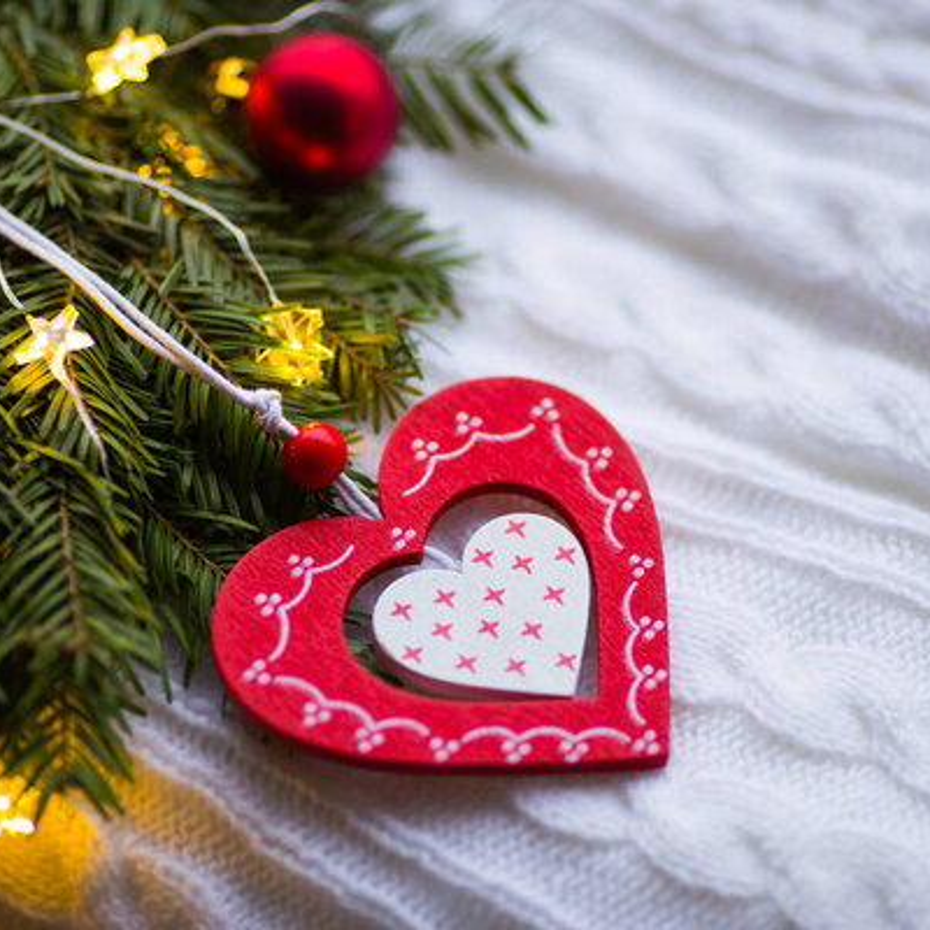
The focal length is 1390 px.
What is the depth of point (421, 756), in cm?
20.8
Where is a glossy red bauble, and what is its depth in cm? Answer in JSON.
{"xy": [322, 112], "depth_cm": 25.3}
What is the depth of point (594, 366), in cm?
25.9
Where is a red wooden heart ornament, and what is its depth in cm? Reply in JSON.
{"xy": [415, 491], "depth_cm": 22.8}
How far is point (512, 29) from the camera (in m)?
0.29
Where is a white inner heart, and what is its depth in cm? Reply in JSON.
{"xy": [494, 614], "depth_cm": 22.0}
